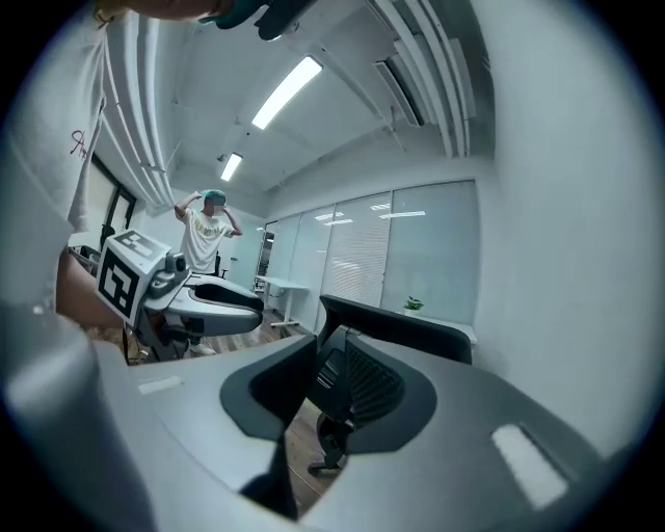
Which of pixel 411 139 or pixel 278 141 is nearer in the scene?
pixel 411 139

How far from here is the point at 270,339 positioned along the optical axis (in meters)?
2.284

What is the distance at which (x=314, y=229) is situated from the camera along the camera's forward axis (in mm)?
3329

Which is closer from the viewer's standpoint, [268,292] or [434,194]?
[434,194]

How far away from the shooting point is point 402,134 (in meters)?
2.210

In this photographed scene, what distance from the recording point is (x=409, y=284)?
1933mm

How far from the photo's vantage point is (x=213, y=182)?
146.97 inches

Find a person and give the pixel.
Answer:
[214,234]

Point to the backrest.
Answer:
(405, 328)

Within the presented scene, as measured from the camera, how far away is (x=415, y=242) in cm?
196.0

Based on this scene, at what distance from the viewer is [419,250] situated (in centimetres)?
191.4

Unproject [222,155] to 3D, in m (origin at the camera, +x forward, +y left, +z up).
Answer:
(2.619, 2.452, 2.400)

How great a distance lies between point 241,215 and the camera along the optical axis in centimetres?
450.1

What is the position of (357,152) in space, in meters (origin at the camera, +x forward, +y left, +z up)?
(2.844, -0.507, 2.327)

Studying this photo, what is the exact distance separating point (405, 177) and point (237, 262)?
4.982 m

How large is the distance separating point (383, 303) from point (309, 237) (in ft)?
6.999

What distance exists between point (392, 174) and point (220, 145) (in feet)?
12.690

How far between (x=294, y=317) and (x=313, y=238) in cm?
178.7
